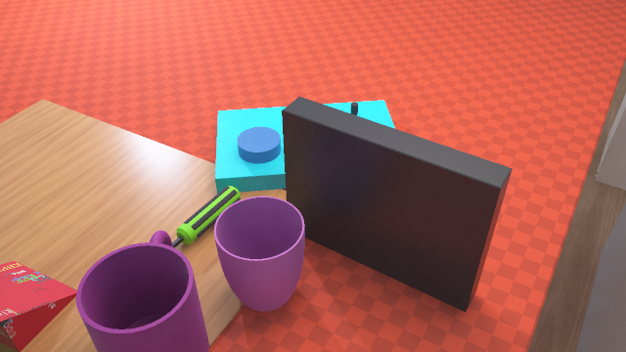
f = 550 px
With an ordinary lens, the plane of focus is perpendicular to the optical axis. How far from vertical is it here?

40°

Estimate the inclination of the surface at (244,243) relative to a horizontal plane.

81°

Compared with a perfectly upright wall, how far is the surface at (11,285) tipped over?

58°

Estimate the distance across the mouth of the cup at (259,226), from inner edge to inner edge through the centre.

7 centimeters

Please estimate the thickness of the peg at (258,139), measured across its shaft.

5 centimeters

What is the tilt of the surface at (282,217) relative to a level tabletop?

88°

